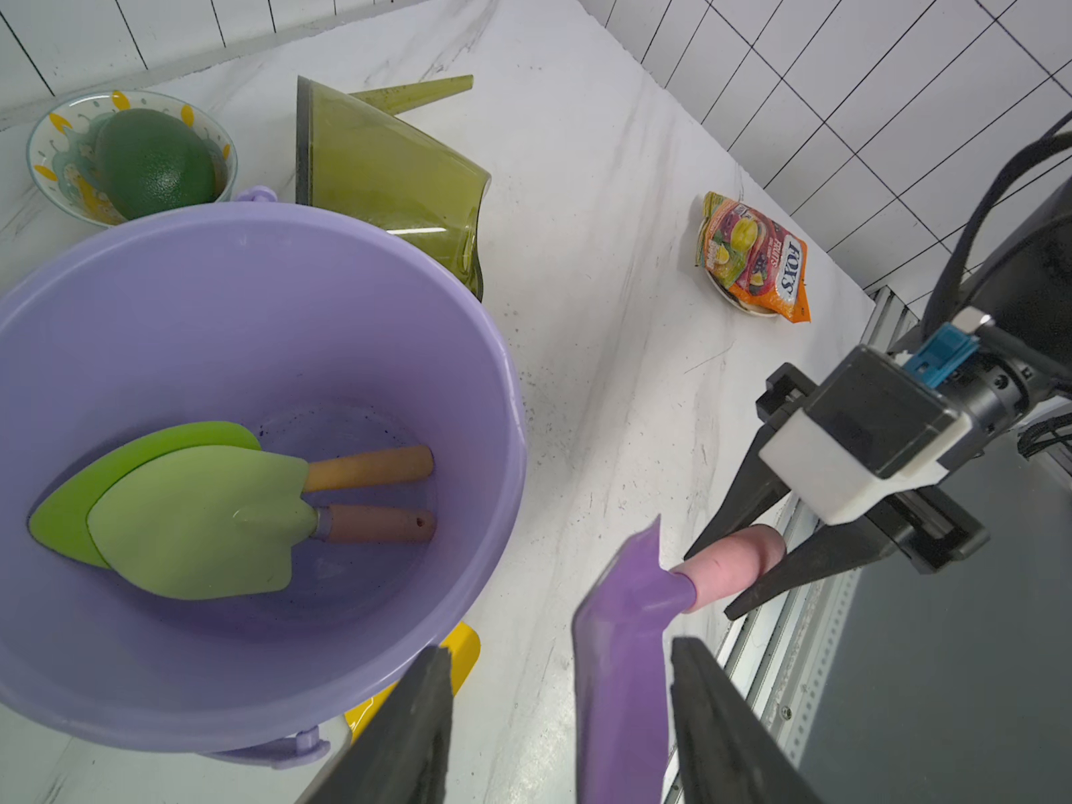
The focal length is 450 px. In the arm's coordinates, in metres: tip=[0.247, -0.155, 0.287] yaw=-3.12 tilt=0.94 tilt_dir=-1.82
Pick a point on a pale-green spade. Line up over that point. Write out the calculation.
Pale-green spade: at (202, 521)
Spot straight below the gripper: (422, 631)
Error right in the image ≈ -0.123 m
Error up in the image ≈ 0.050 m
Image right, in the arm's axes = (cos(yaw), sin(yaw)) = (cos(-3.12), sin(-3.12)) = (-1.000, -0.022)
Image up, in the arm's axes = (-sin(yaw), cos(yaw)) = (0.022, -1.000)
Move = error right × image right + error up × image up = -0.123 × (-1.000, -0.022) + 0.050 × (0.022, -1.000) = (0.124, -0.047) m
New position = tip + move = (0.247, -0.155) + (0.124, -0.047) = (0.371, -0.202) m
Distance to move = √(0.124² + (-0.047)²) = 0.133 m
Lined up before moving (within 0.02 m)? 0.133 ≥ 0.02, so no
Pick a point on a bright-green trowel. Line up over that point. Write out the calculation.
Bright-green trowel: at (62, 516)
Spot straight below the gripper: (422, 631)
Error right in the image ≈ -0.159 m
Error up in the image ≈ 0.043 m
Image right, in the arm's axes = (cos(yaw), sin(yaw)) = (cos(-3.12), sin(-3.12)) = (-1.000, -0.022)
Image up, in the arm's axes = (-sin(yaw), cos(yaw)) = (0.022, -1.000)
Move = error right × image right + error up × image up = -0.159 × (-1.000, -0.022) + 0.043 × (0.022, -1.000) = (0.160, -0.040) m
New position = tip + move = (0.247, -0.155) + (0.160, -0.040) = (0.407, -0.195) m
Distance to move = √(0.160² + (-0.040)²) = 0.165 m
Lined up before moving (within 0.02 m)? 0.165 ≥ 0.02, so no
